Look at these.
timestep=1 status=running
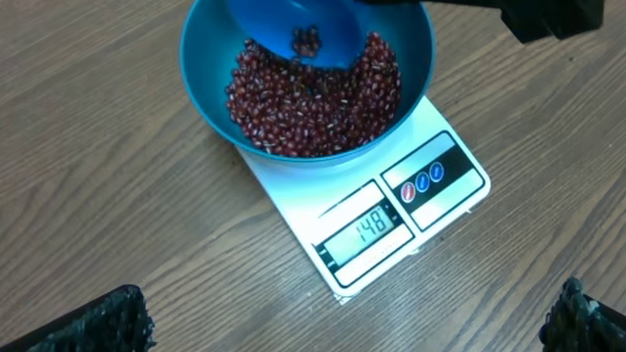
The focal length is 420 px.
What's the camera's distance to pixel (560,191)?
33.4 cm.

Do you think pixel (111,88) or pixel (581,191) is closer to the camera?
Pixel (581,191).

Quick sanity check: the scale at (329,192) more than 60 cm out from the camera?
No.

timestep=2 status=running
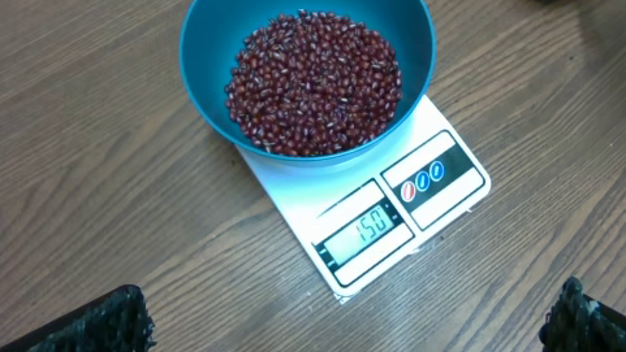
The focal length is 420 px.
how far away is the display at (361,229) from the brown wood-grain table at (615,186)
21.9 cm.

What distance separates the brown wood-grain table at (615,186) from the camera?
33.0 cm.

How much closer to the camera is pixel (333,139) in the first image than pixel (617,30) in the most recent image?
7.3 cm.

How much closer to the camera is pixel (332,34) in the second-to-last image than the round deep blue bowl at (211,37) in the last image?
5.1 cm.

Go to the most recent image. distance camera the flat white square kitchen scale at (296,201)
32.5 cm.

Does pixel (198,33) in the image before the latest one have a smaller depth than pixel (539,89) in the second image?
Yes.

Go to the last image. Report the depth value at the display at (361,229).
32.0 cm.

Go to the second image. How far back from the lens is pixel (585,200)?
32.9 cm.

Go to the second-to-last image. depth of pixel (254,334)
32.1 cm.

